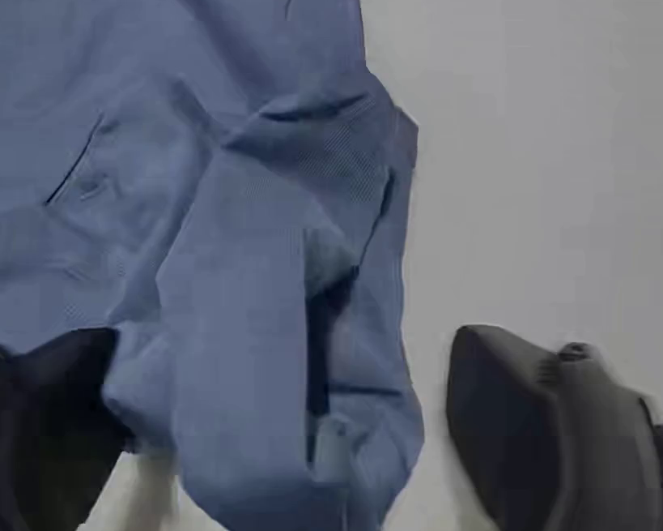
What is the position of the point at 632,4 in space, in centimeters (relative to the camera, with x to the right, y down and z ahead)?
(26.2, -19.5, 29.0)

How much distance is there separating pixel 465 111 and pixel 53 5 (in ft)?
0.84

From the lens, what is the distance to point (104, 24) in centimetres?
21.1

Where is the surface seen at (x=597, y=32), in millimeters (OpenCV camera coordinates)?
(190, -146, 257)

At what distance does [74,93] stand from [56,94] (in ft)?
0.04

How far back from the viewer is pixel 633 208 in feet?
0.60

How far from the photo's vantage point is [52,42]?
0.20 m

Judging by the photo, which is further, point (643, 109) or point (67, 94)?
point (643, 109)

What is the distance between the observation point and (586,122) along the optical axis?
0.685ft

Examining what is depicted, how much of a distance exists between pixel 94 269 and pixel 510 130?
0.608 feet

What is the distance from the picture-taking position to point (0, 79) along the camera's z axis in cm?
18.9

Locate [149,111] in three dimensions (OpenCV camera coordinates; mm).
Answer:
(-79, -63, 179)

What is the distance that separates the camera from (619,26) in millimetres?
267

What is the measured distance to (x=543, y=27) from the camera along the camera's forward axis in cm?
25.1

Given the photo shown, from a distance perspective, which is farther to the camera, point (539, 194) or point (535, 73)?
point (535, 73)

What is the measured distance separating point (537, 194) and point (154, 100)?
6.77 inches

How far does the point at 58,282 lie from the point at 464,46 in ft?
0.76

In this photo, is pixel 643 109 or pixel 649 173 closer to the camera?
pixel 649 173

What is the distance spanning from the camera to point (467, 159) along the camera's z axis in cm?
19.0

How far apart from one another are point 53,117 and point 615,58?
330mm

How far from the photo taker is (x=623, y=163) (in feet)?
0.64
